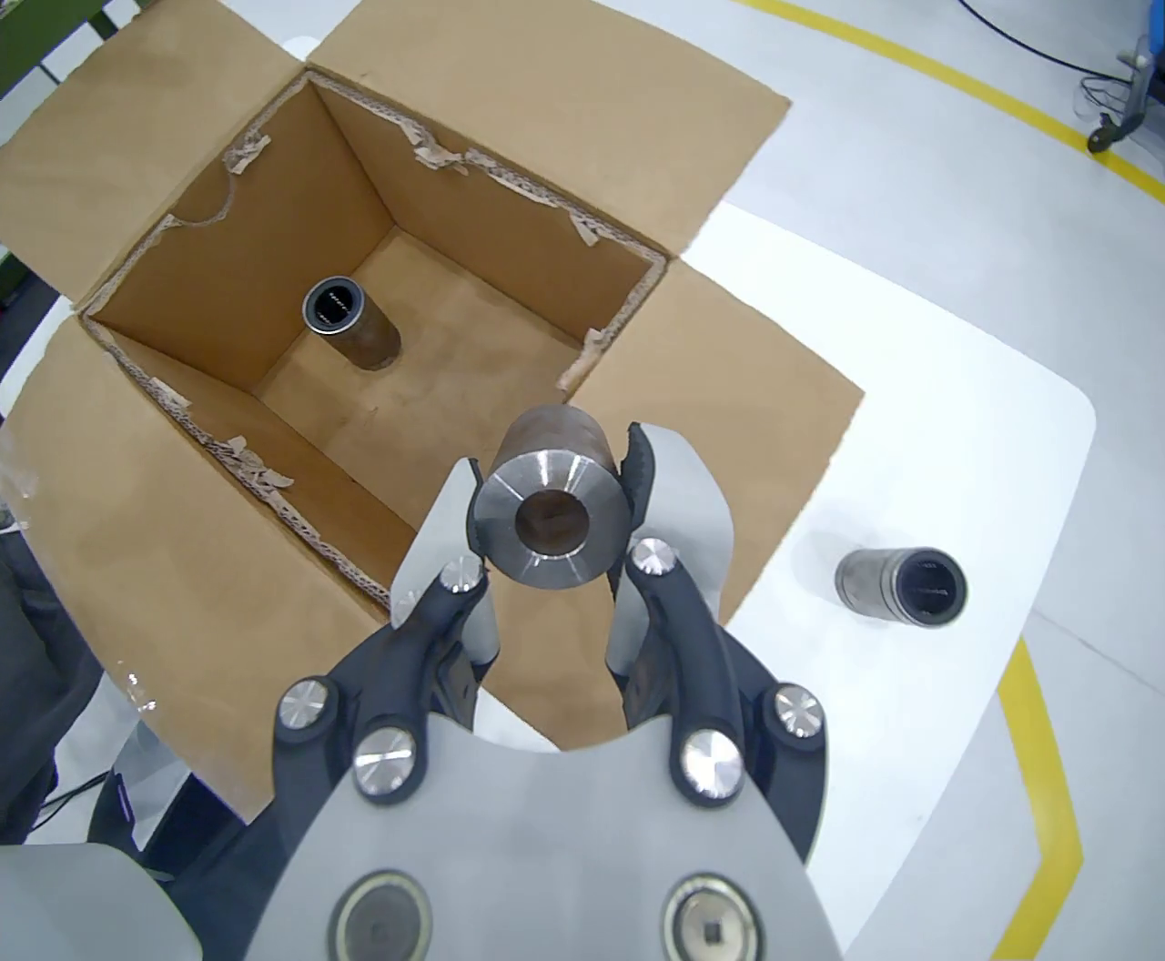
### Would the small steel cylinder at pixel (338, 308) turn out too wide for fingers spreading to 0.03 m?
A: No
B: Yes
B

### Locate the small steel cylinder at pixel (338, 308) first; is the large hollow metal cylinder at pixel (552, 515) on its left or right side in the image?
A: right
B: left
A

### To get to the small steel cylinder at pixel (338, 308), which way along the depth axis does the large hollow metal cylinder at pixel (552, 515) move, closer to the camera or farther from it?
A: closer
B: farther
B

### From what you can see on screen, is the small steel cylinder at pixel (338, 308) up or down from the large hollow metal cylinder at pixel (552, 515)?
A: up
B: down
A

